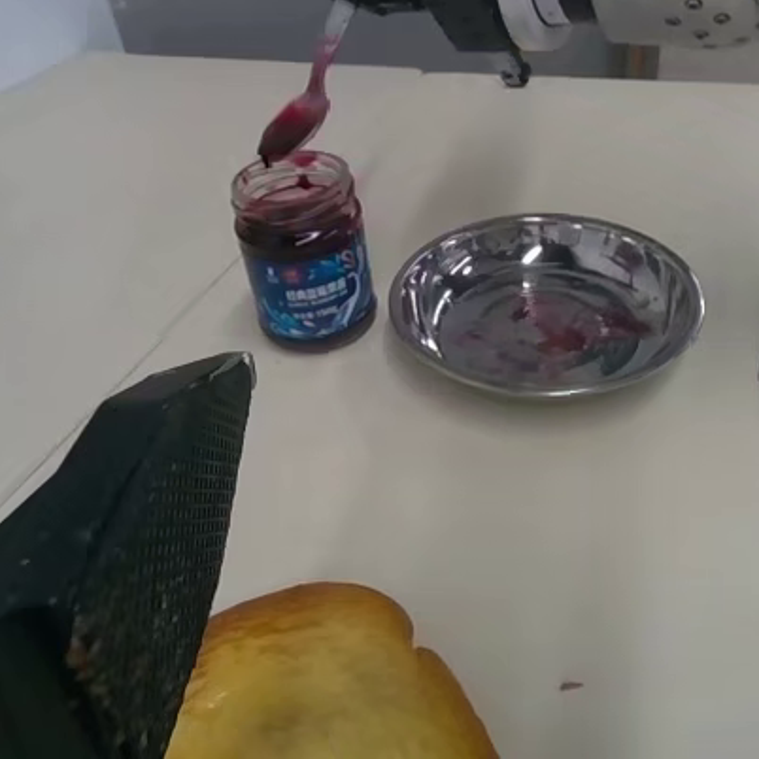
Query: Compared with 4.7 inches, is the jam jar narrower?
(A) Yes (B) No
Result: A
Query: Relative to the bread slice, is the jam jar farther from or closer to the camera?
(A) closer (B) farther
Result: B
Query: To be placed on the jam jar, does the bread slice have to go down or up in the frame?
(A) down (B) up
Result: B
